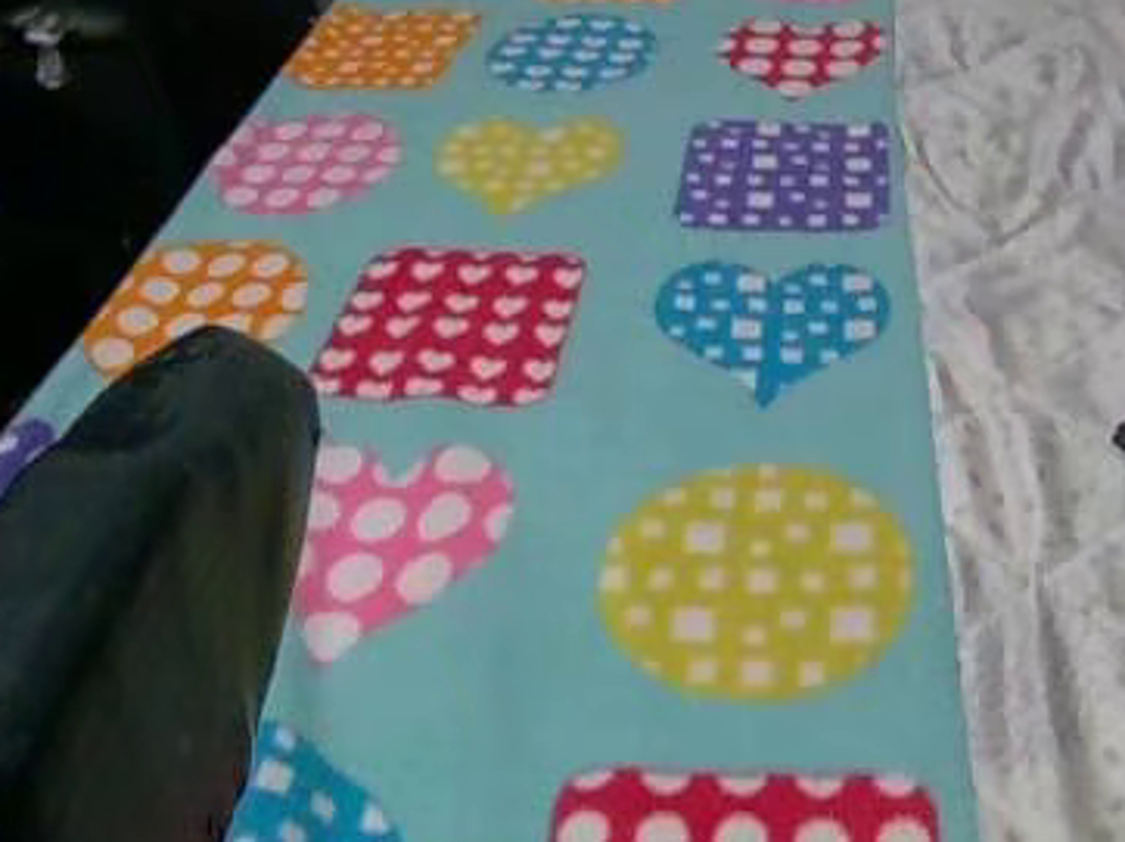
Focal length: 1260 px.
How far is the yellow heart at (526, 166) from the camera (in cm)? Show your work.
True size ~ 11.9 cm
Edges: (439, 166), (613, 166)
Apparent size = 613 - 439 = 174 px
Distance = focal length * true size / apparent size = 1260 * 11.9 / 174 = 86.2 cm
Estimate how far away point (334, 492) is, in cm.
61.2
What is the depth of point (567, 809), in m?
0.463
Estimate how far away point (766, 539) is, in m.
0.569
